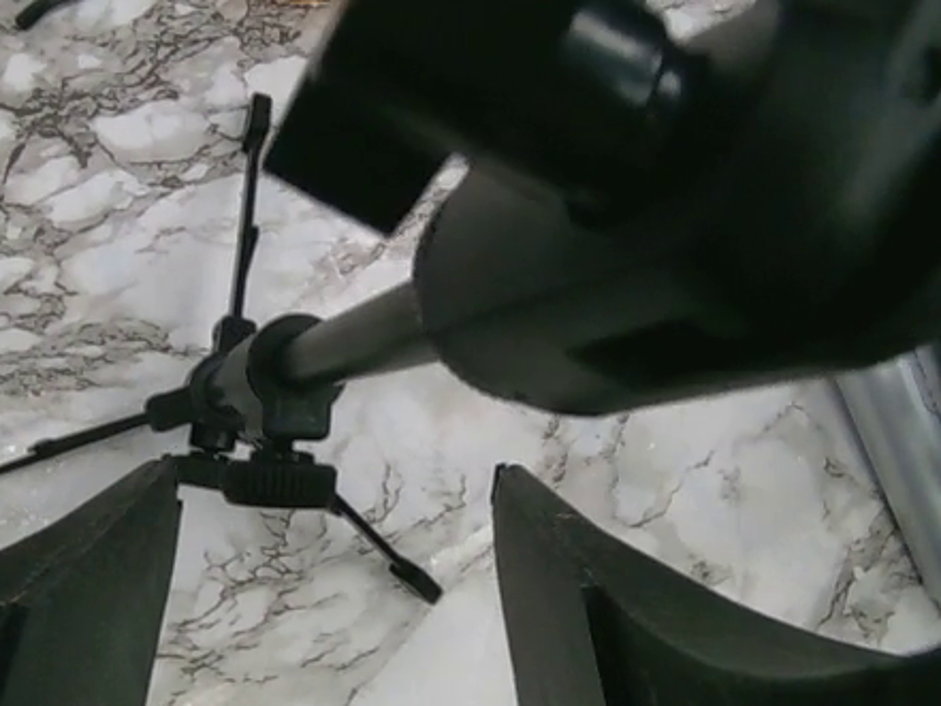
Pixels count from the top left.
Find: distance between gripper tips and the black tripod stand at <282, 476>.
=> Approx. 1.1 cm.
